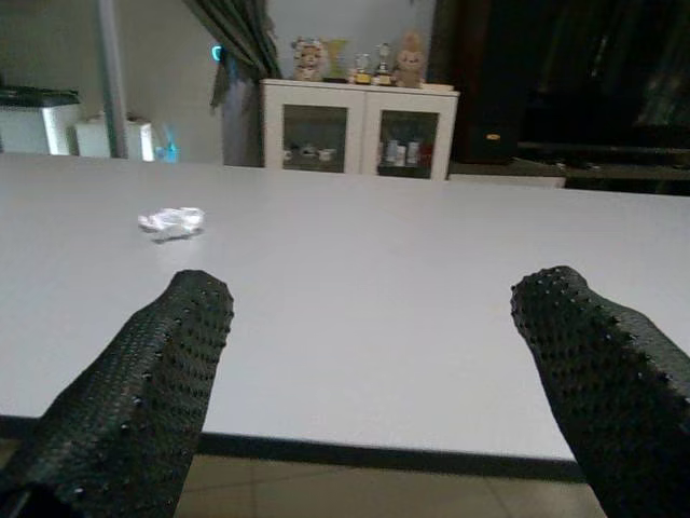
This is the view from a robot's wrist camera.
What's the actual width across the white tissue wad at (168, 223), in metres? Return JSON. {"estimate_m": 0.033}
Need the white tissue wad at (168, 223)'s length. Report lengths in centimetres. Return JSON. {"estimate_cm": 6.6}
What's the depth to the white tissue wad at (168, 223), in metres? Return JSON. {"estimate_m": 0.459}
